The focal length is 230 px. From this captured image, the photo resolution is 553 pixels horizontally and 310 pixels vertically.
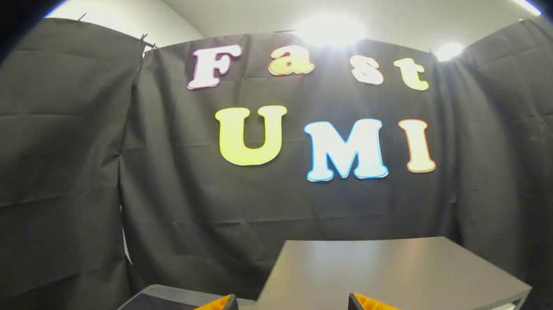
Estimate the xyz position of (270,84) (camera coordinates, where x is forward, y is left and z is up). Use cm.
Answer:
(109.8, 3.7, 40.8)

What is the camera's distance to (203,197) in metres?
0.920

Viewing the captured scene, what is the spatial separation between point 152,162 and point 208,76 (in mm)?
555

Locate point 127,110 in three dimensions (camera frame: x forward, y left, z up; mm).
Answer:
(980, 754, 309)

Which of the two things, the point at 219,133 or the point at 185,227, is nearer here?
the point at 185,227

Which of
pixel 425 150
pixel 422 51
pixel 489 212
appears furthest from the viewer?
pixel 422 51

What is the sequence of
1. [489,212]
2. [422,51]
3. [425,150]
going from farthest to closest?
[422,51]
[425,150]
[489,212]

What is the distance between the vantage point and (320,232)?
891mm

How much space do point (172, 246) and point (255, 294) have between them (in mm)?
428

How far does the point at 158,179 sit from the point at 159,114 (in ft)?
1.193

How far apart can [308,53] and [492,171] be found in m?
1.110

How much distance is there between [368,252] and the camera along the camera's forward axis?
0.370m

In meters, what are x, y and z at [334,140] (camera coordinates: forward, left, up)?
(0.993, -0.249, 0.080)

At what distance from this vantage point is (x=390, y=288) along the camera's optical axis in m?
0.221

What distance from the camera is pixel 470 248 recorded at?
2.249ft

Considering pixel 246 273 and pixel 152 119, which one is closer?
pixel 246 273

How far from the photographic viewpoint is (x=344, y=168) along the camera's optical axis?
0.958 m

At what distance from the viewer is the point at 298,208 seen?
928mm

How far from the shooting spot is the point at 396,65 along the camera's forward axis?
108.9cm

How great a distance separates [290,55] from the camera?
1136 millimetres

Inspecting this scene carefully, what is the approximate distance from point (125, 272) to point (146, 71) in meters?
1.159

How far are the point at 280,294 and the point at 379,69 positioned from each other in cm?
125.5

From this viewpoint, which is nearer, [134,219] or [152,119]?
[134,219]
